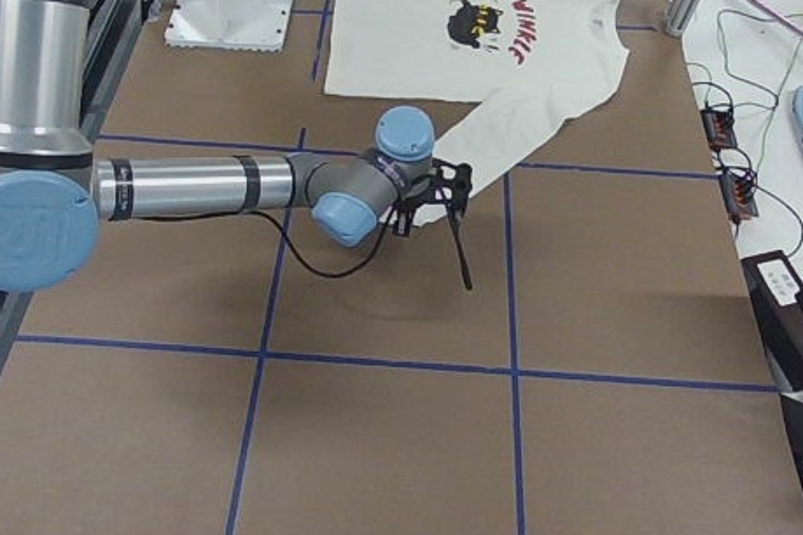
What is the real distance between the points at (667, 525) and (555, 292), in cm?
36.1
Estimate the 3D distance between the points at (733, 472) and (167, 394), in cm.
84.2
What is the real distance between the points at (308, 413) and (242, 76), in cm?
71.6
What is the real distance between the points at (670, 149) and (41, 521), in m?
1.220
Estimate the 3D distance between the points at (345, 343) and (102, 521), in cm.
41.3
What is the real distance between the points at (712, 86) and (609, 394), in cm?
85.1
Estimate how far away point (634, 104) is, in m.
1.336
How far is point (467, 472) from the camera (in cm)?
92.8
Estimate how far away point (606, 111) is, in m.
1.318
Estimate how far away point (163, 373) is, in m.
1.008
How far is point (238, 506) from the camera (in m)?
0.903
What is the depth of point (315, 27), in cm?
145.8
